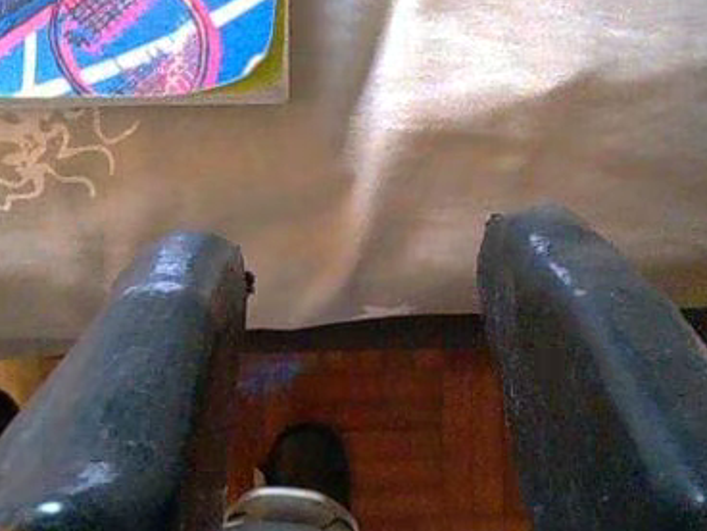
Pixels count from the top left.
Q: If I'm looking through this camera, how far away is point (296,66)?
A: Roughly 23.3 cm from the viewpoint.
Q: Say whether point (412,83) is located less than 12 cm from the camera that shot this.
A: nope
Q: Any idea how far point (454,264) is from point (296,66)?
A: It's about 8.0 cm.
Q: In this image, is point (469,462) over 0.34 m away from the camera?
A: yep
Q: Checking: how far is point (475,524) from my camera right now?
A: 84.2 cm, roughly.
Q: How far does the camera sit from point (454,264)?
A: About 25.4 cm.
